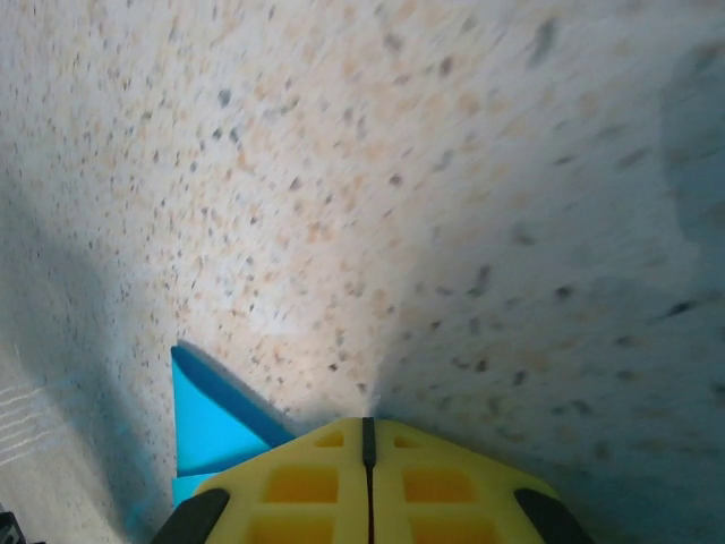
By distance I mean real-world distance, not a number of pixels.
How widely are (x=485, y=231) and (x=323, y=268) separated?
0.04 meters

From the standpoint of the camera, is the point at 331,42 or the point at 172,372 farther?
the point at 172,372

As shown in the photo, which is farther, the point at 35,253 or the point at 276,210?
the point at 35,253

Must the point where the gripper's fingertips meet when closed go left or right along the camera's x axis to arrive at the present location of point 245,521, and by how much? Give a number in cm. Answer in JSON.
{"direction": "left", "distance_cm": 1.6}

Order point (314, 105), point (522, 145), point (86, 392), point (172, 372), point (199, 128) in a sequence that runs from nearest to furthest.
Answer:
point (522, 145) → point (314, 105) → point (199, 128) → point (172, 372) → point (86, 392)

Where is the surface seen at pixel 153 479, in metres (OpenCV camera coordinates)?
(-0.090, 0.087, 0.188)

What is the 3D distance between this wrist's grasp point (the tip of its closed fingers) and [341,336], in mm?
23

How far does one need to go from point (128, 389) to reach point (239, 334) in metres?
0.10

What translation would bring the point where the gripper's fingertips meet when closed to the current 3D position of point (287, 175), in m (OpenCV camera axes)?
(-0.018, -0.056, 0.001)

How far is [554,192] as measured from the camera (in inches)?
2.42

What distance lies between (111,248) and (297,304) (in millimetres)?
100

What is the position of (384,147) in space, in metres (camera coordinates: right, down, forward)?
(0.004, -0.022, 0.077)

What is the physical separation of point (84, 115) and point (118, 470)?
168 mm

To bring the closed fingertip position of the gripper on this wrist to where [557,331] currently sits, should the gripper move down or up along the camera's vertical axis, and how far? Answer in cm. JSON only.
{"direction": "up", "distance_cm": 2.6}

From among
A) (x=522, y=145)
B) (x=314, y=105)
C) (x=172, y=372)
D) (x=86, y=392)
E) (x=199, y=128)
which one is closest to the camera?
(x=522, y=145)

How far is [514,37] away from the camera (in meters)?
0.06

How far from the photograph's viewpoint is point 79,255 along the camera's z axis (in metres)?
0.19

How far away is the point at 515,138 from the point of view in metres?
0.06

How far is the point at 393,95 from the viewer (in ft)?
0.24

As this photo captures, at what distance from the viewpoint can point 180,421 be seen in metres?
0.15

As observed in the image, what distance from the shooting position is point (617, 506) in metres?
0.07

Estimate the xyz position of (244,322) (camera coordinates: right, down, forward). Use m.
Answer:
(-0.032, 0.012, 0.117)

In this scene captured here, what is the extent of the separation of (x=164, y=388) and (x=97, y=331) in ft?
0.19

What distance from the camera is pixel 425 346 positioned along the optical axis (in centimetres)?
8.1

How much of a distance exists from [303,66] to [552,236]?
0.185 ft

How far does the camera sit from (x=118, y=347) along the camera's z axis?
0.18m

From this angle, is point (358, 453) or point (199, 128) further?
point (199, 128)
